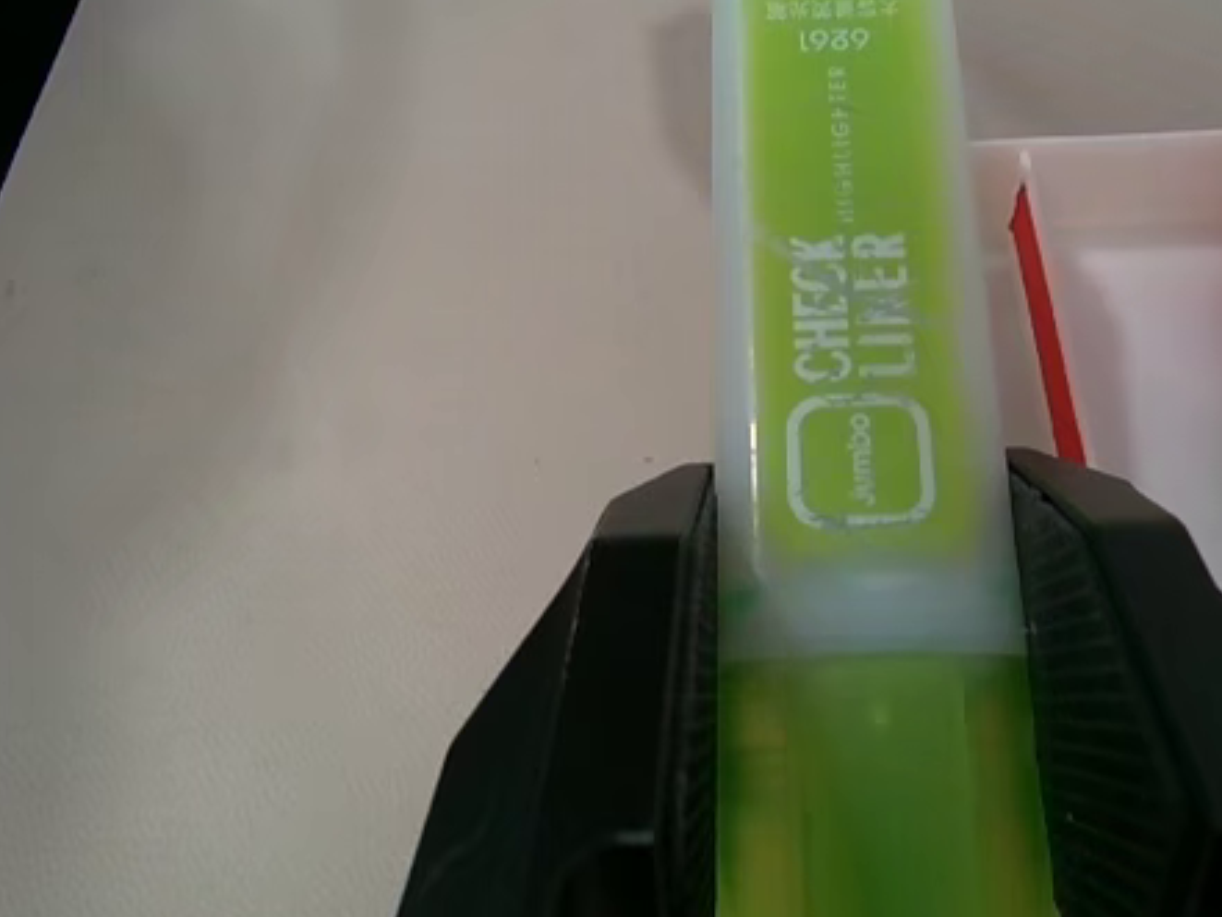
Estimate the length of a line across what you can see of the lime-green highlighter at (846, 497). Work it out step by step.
Actual size ≈ 2.4 cm
Edges: (719, 497), (1007, 497)
Apparent size = 1007 - 719 = 288 px
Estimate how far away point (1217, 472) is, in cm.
12.8
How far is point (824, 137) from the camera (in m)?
0.103
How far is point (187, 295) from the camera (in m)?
0.157
